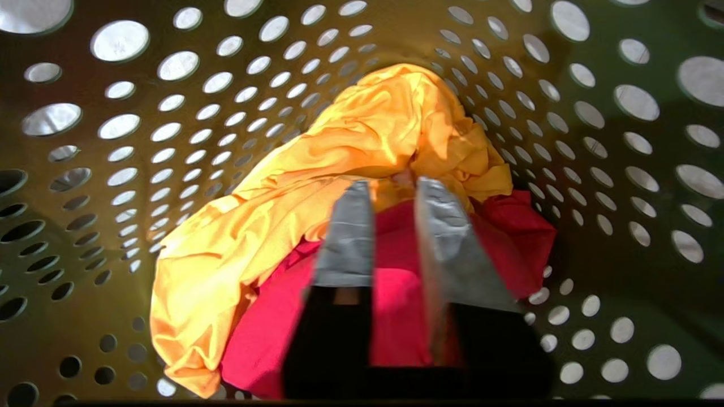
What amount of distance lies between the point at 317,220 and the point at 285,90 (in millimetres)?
101

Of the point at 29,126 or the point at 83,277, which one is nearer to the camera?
the point at 29,126

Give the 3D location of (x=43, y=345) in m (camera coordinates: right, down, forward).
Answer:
(-0.218, 0.097, 0.246)

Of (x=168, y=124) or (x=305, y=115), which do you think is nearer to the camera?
(x=168, y=124)

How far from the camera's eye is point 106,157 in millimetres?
194

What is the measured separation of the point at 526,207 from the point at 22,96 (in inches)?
12.16

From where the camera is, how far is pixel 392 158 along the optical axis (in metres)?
0.308

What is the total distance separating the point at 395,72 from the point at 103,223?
0.783 ft

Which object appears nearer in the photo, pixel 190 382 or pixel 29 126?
pixel 29 126

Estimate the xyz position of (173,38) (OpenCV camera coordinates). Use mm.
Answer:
(-83, -73, 159)

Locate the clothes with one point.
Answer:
(339,165)

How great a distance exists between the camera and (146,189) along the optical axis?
24.2cm

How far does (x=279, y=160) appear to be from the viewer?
308mm

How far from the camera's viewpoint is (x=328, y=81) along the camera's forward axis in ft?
0.901

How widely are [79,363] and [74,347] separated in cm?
1.2

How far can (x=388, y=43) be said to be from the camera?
0.263 meters

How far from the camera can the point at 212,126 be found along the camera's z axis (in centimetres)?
23.1

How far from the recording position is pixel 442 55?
259 millimetres
